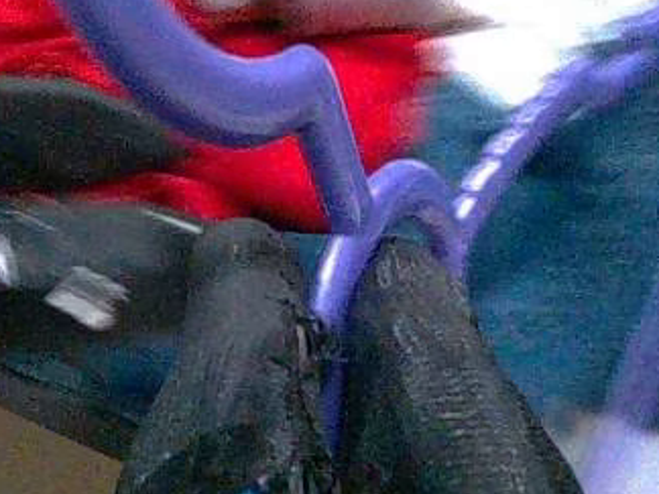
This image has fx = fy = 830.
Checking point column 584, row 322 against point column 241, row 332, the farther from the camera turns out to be point column 584, row 322.
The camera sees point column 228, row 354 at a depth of 6.8 centimeters.
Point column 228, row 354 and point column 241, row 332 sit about 0.3 centimeters from each other.
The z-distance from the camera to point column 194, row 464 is 6.0 centimeters.
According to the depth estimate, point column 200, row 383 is 6.6 centimeters from the camera.
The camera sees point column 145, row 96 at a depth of 6.1 centimeters.
